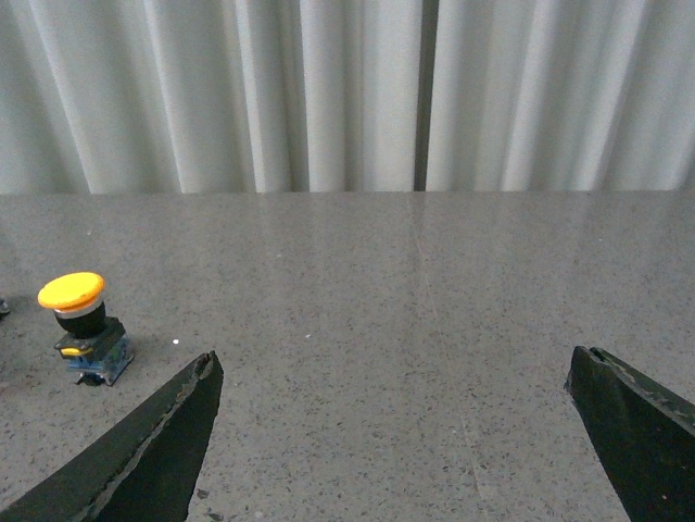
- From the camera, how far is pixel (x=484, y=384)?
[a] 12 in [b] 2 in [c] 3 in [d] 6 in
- [a] 12 in
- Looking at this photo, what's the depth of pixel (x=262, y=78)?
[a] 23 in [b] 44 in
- [a] 23 in
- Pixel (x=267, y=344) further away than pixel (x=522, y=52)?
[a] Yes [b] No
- [b] No
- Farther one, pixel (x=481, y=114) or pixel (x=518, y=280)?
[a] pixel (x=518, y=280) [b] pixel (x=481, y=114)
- [b] pixel (x=481, y=114)
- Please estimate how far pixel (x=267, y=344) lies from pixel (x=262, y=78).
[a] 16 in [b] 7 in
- [a] 16 in
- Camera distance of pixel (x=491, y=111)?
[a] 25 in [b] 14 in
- [a] 25 in
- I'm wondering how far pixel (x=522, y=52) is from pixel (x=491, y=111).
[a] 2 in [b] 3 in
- [b] 3 in
